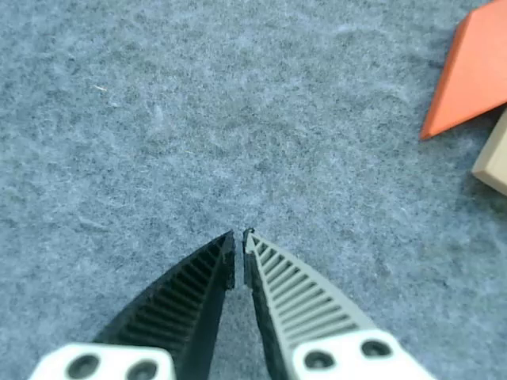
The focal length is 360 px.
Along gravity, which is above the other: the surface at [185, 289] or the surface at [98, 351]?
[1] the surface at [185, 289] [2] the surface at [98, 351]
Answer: 2
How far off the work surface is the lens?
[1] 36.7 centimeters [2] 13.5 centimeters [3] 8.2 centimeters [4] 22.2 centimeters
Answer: 2
